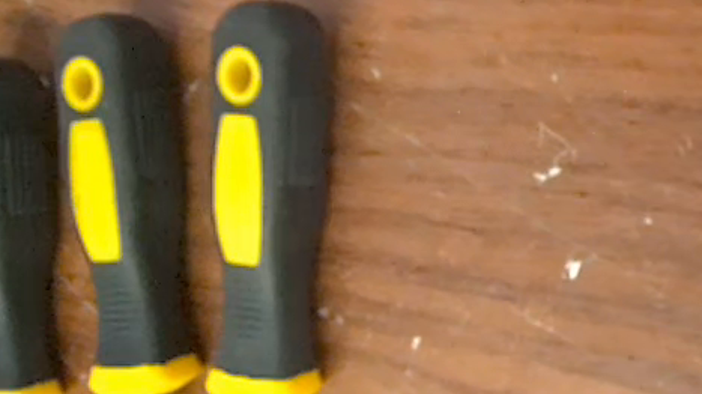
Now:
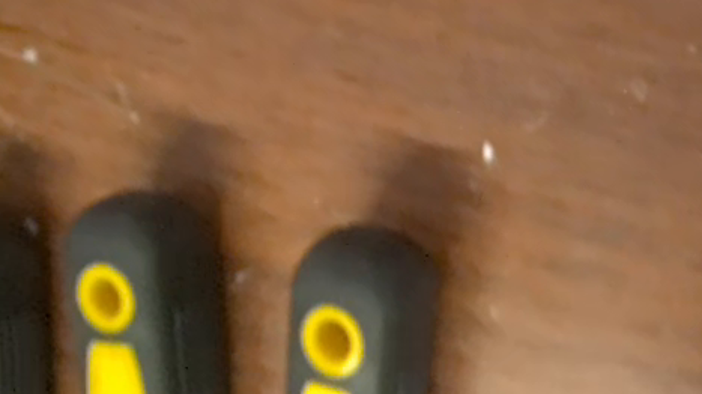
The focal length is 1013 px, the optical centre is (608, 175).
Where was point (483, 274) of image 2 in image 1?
[365, 43]
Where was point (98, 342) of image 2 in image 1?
[77, 120]
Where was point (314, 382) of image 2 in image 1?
[228, 112]
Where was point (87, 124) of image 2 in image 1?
out of view
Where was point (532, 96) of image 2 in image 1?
out of view
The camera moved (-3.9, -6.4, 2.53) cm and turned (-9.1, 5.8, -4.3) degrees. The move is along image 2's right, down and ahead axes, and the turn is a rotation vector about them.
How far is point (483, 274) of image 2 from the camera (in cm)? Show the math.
Same point in image 1: (365, 43)
Lens distortion: small, but non-square pixels can throw off triangulation
Depth ≈ 13.6 cm
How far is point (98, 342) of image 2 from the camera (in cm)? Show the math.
Same point in image 1: (77, 120)
Lens distortion: small, but non-square pixels can throw off triangulation
Depth ≈ 13.5 cm
